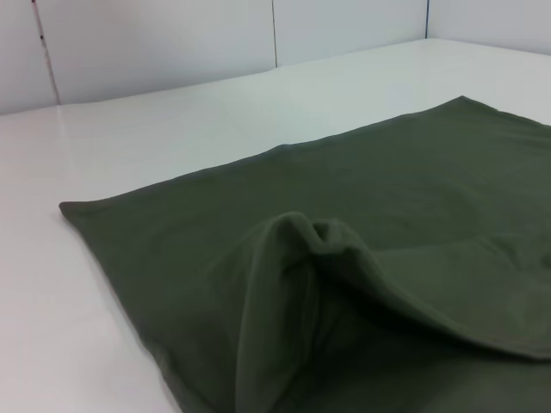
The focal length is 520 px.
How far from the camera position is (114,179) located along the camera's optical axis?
55.7 cm

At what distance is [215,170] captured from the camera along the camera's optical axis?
0.554 m

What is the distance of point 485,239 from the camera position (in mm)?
395

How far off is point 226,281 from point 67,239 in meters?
0.166

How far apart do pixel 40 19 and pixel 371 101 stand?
19.78 inches

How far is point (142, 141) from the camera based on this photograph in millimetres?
661

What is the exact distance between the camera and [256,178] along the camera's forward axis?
52.9 cm

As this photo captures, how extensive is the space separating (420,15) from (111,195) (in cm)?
85.8

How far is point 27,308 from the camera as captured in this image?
0.360m

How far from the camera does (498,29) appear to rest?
3.314 ft

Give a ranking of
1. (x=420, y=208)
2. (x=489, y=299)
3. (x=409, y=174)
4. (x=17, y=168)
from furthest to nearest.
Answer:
(x=17, y=168) > (x=409, y=174) > (x=420, y=208) > (x=489, y=299)

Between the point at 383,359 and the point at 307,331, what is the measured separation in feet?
0.146

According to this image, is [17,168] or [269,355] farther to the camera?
[17,168]

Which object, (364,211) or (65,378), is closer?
(65,378)

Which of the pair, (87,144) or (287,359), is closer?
(287,359)

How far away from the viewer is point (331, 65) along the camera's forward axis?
960 mm

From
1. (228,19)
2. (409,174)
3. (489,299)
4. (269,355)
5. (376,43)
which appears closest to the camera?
(269,355)

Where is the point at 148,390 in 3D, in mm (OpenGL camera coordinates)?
(-65, -97, -284)

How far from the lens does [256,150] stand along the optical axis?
604 millimetres

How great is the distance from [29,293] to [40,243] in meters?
0.075

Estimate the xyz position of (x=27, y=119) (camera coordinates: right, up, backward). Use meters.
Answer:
(-0.356, 0.135, -0.781)

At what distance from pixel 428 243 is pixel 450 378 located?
13.8cm

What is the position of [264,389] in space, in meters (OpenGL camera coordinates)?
(-0.003, -0.094, -0.276)
